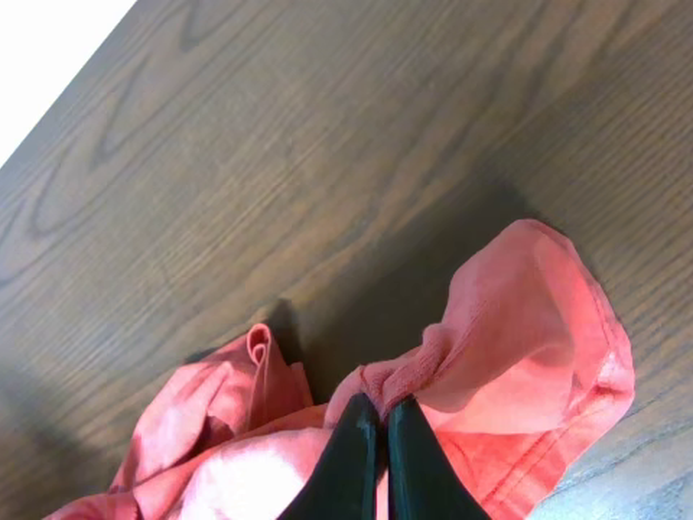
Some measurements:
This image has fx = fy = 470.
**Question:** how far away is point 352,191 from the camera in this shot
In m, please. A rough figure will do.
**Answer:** 0.30 m.

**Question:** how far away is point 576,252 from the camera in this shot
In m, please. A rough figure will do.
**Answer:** 0.23 m.

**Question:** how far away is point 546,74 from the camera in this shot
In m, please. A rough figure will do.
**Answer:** 0.25 m.

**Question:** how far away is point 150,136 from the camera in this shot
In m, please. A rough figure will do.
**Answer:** 0.41 m.

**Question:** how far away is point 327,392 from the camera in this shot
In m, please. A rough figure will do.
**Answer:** 0.29 m.

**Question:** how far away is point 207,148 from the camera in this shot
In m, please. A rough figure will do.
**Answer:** 0.37 m.

